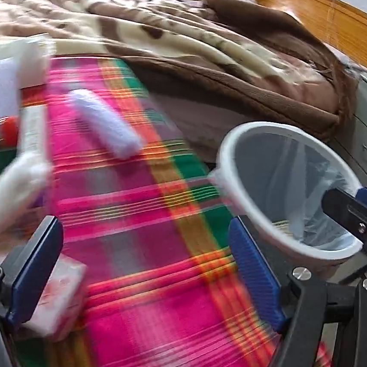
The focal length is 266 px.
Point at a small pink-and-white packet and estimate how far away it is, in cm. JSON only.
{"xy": [59, 296], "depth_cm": 13.1}
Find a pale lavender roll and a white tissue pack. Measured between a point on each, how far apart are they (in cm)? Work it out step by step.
Pale lavender roll: pixel (106, 124), depth ≈ 27.1 cm
White tissue pack: pixel (3, 60), depth ≈ 29.7 cm
Offset in the image plane ≈ 17.1 cm
Depth offset = 29.7 − 27.1 = 2.6 cm
Distance = √(offset in the image plane² + depth offset²) = √(17.1² + 2.6²) = 17.3 cm
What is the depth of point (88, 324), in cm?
14.8
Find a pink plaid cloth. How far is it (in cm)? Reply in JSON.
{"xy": [149, 206], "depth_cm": 23.8}
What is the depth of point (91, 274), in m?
0.18
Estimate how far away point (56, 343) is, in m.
0.13
